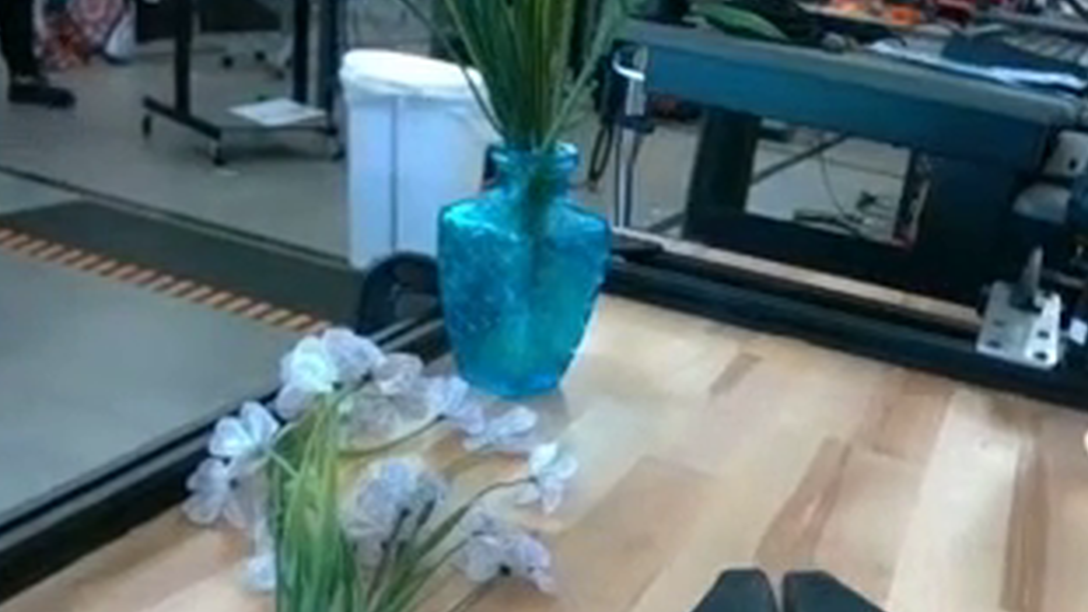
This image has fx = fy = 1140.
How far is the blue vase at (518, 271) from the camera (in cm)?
58.1
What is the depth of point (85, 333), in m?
2.727
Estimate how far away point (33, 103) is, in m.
4.758
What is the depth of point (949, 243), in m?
1.098
